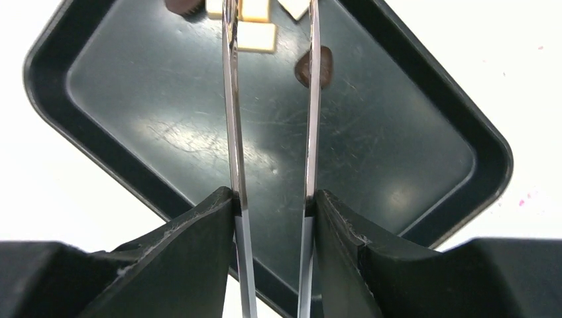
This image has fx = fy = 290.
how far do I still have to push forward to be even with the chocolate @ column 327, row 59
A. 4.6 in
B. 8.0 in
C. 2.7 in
A
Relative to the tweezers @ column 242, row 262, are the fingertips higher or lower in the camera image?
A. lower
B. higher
B
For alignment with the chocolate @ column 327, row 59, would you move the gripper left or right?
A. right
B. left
A
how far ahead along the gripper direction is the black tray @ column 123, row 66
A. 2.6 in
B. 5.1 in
B
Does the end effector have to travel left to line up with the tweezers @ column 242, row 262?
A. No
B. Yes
B
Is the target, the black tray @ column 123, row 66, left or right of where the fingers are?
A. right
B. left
B
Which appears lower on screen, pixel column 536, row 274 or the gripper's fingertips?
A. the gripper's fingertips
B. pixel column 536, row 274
B
